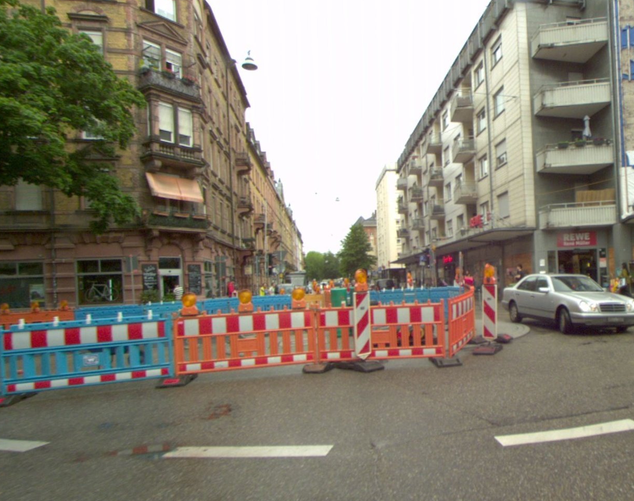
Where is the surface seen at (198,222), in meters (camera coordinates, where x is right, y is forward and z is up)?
(-5.59, 27.64, 1.38)

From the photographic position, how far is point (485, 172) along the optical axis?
27.0 metres

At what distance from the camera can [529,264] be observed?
844 inches

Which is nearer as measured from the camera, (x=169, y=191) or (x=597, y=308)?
(x=597, y=308)

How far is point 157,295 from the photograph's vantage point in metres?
26.0

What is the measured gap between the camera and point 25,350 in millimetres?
8023

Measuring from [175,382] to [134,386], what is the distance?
55 cm

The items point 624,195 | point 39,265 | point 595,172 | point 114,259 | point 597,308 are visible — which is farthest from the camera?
point 39,265

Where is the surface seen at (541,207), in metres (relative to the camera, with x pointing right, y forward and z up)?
(10.67, 20.73, 2.14)

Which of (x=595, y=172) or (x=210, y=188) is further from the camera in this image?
(x=210, y=188)

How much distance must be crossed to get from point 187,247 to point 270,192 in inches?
1596

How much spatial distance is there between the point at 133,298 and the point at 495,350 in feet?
69.6

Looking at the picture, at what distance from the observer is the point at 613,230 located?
61.5 feet

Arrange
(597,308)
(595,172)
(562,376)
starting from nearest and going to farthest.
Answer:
(562,376) < (597,308) < (595,172)

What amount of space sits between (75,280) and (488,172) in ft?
70.3

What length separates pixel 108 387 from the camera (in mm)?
8045

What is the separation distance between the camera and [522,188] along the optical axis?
2109 cm

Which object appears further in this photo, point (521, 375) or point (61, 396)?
point (61, 396)

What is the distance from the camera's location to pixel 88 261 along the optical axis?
2641 centimetres

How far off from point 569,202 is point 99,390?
20.3 m

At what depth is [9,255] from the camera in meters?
26.8

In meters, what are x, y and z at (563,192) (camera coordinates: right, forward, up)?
(11.81, 20.70, 2.91)

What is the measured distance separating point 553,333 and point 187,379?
8663 millimetres
